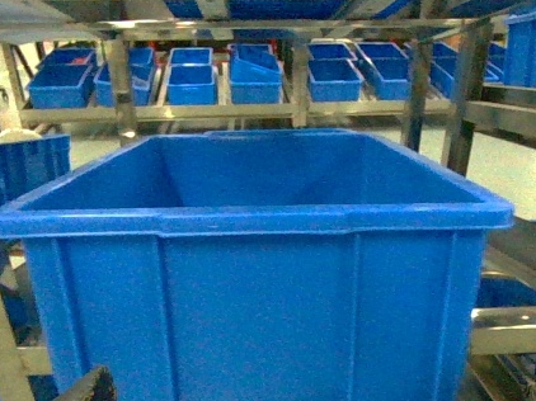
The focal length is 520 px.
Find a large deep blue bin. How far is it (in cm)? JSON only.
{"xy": [292, 270], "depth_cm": 35.0}
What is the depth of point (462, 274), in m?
0.361
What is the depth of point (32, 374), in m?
0.545
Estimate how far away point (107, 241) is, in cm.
33.5
